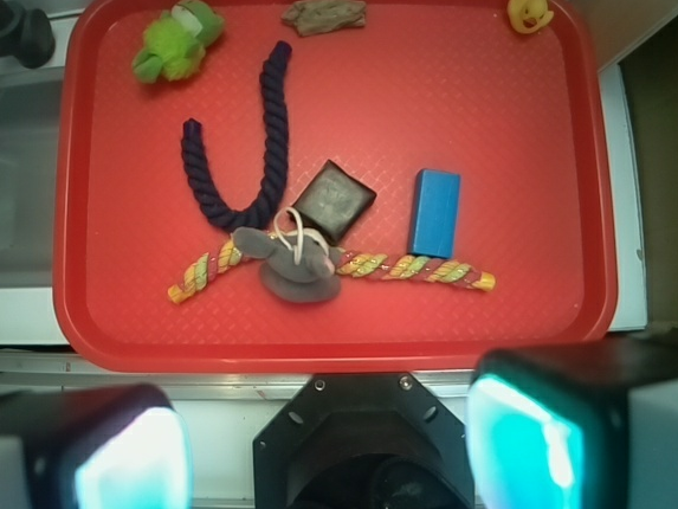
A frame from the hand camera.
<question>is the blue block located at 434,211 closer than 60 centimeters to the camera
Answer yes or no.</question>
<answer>Yes.</answer>
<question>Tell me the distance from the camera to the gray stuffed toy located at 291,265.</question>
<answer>About 23.9 centimeters.</answer>
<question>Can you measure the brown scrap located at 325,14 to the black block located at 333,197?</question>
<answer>That's roughly 14.5 centimeters.</answer>
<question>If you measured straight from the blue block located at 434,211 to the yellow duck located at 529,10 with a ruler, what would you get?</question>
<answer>It comes to 17.2 centimeters.</answer>
